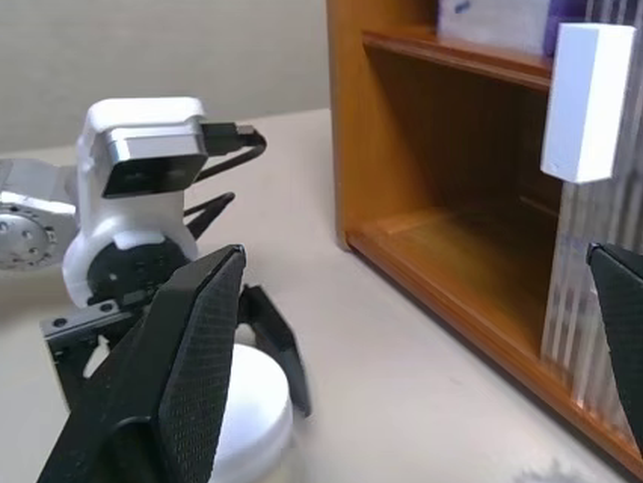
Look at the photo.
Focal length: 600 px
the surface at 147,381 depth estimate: 7.3 cm.
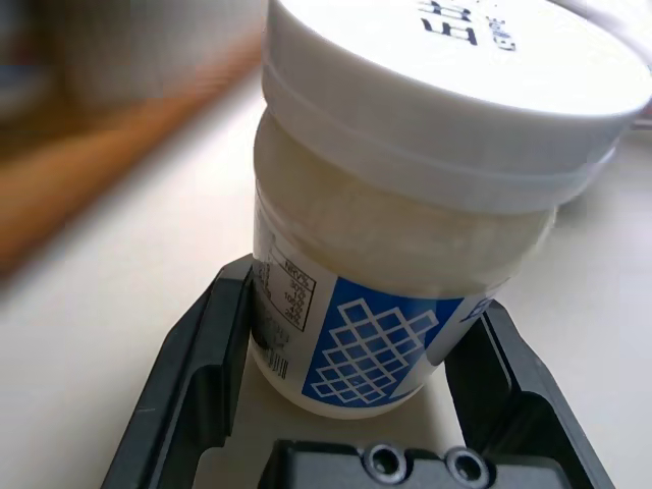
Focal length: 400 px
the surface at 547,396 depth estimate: 6.7 cm.
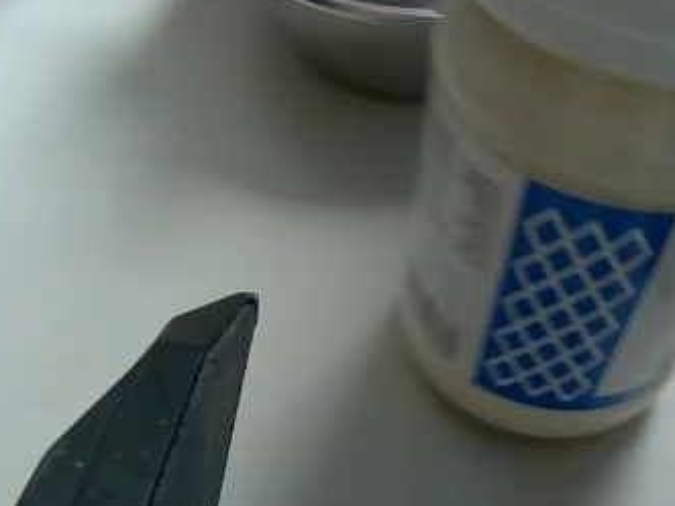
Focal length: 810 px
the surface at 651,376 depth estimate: 13.9 cm.
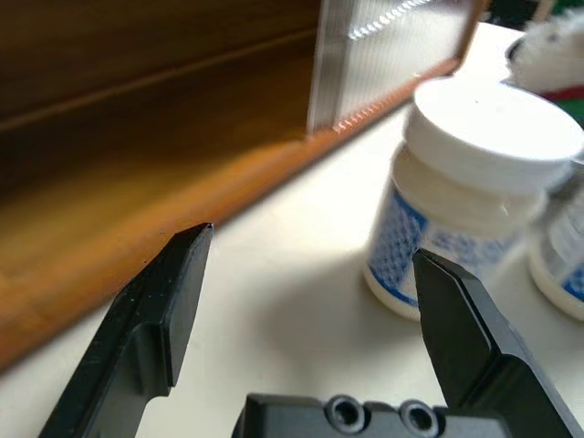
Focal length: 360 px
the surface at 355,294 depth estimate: 18.7 cm.
